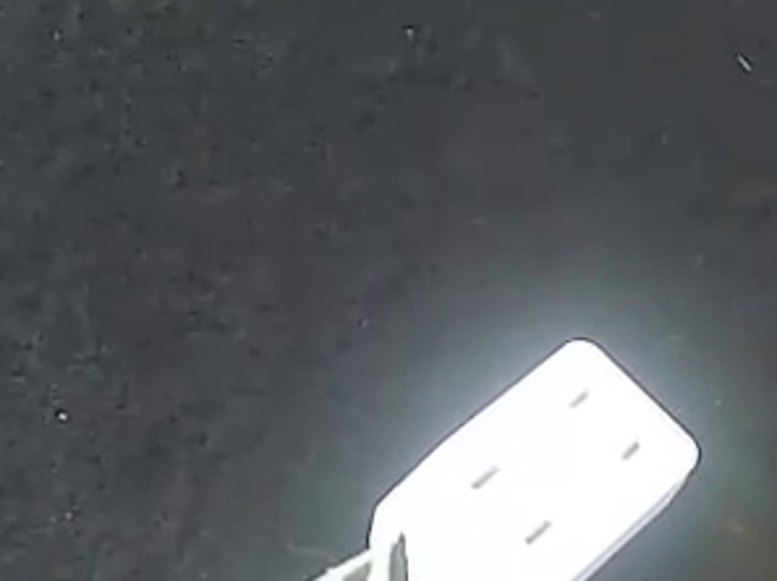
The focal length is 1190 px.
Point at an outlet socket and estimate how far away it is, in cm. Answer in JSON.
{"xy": [535, 495], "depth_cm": 18.2}
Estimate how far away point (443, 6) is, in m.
0.261
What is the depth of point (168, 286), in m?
0.214
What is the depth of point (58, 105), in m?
0.230
